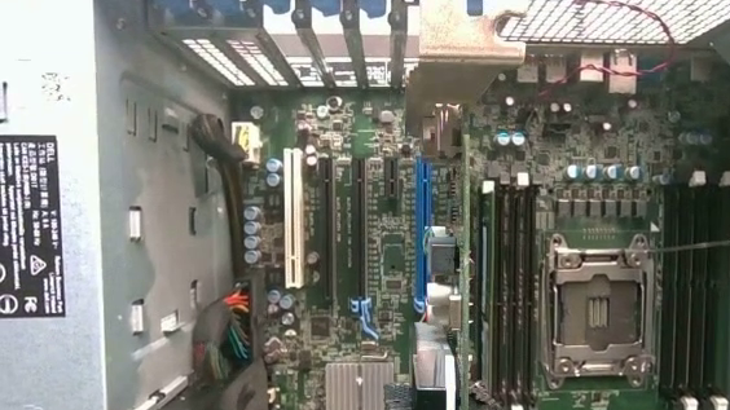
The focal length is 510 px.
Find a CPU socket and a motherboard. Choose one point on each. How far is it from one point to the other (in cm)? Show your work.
CPU socket: at (599, 290), depth ≈ 33.4 cm
Motherboard: at (588, 238), depth ≈ 33.4 cm
Offset in the image plane ≈ 3.5 cm
Depth offset = 33.4 - 33.4 = 0.0 cm
Straight-line distance = sqrt(offset in the image plane^2 + depth offset^2) = sqrt(3.5^2 + 0.0^2) = 3.5 cm
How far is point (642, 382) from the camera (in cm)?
34.1
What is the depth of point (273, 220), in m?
0.325
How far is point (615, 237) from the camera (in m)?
0.335
